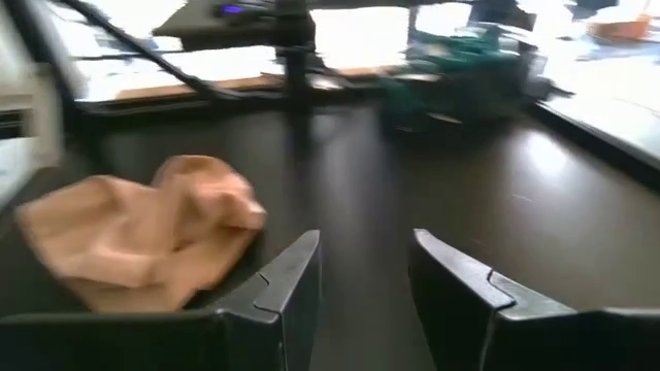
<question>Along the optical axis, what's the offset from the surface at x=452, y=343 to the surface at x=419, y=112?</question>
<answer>40.9 cm, approximately.</answer>
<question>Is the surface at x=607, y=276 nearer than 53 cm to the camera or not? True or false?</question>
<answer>true</answer>
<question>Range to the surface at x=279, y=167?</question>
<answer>The camera is 42.9 cm from the surface at x=279, y=167.</answer>
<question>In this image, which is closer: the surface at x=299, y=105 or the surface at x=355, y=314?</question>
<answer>Closer: the surface at x=355, y=314</answer>
